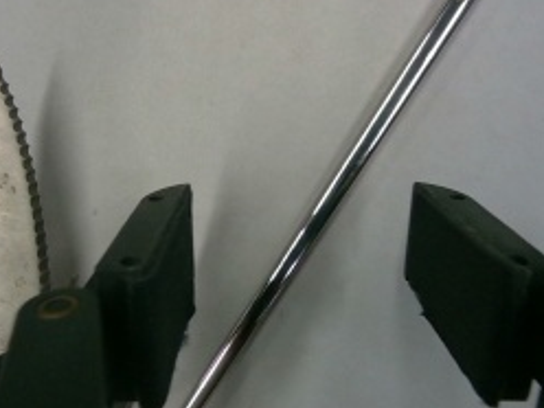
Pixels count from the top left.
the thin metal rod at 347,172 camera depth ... 13.0 cm
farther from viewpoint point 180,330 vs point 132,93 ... point 132,93
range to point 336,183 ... 13.0 cm
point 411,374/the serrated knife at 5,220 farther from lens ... point 411,374
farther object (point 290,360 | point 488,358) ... point 290,360
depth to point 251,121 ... 12.9 cm
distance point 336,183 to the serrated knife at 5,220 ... 8.3 cm
